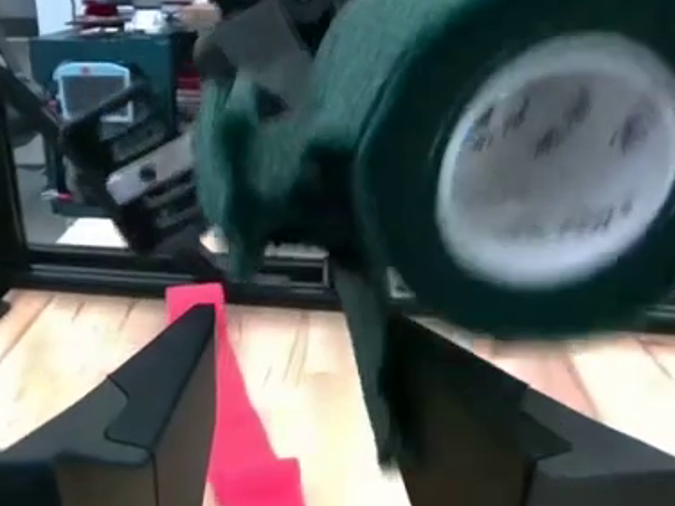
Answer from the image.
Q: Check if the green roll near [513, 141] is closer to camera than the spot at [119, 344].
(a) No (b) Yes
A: b
